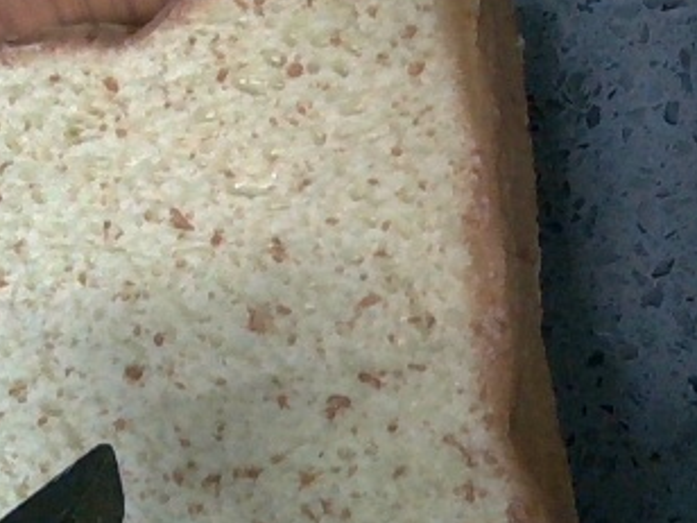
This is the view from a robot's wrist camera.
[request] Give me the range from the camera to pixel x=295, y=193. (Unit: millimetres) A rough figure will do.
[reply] 99 mm
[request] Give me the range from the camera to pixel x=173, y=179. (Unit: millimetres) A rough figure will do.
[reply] 107 mm
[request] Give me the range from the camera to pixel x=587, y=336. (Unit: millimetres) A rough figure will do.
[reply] 121 mm
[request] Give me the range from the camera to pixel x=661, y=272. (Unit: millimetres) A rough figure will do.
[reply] 117 mm
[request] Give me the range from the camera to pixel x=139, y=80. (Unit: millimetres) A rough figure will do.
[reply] 108 mm
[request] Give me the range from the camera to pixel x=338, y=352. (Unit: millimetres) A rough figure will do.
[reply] 99 mm
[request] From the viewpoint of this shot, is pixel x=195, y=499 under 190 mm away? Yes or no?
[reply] Yes
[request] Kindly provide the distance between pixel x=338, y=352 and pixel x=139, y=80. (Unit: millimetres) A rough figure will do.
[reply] 40 mm
